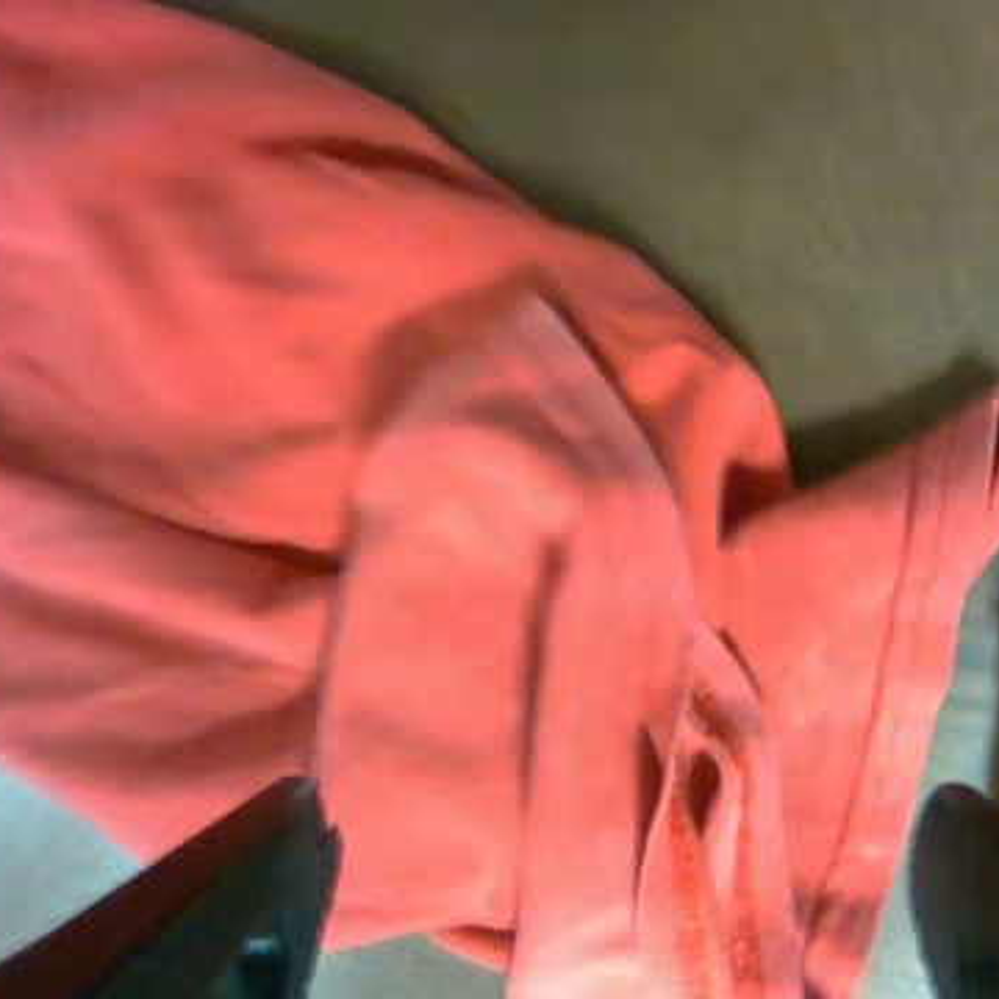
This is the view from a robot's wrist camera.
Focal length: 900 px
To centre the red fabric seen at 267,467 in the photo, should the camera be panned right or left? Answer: Left
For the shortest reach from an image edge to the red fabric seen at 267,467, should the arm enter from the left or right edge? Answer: Left
